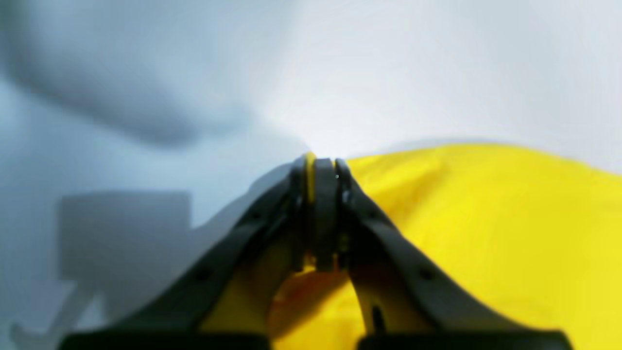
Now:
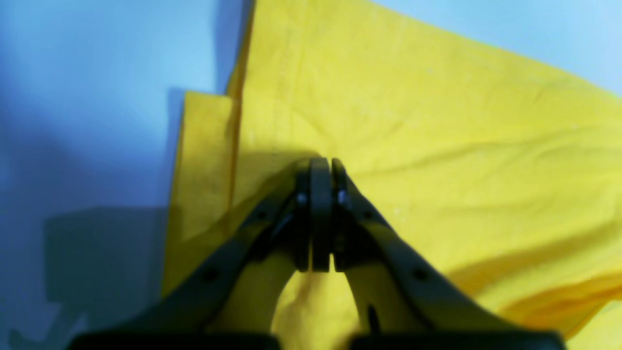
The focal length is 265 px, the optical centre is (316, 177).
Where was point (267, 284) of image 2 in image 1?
on the gripper
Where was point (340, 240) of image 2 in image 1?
on the gripper
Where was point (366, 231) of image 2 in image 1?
on the gripper
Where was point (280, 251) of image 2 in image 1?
on the gripper
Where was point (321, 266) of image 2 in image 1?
on the gripper
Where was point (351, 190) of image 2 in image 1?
on the gripper
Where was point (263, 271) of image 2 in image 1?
on the gripper
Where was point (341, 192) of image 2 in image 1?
on the gripper
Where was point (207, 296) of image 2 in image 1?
on the gripper
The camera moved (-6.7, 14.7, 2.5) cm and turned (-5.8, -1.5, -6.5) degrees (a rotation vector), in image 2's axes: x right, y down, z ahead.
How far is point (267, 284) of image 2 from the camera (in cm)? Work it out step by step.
Match in image 1: it moves with the camera, so can't triangulate
Depth ≈ 8.2 cm
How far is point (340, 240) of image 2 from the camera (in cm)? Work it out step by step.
Match in image 1: it moves with the camera, so can't triangulate
Depth ≈ 9.4 cm
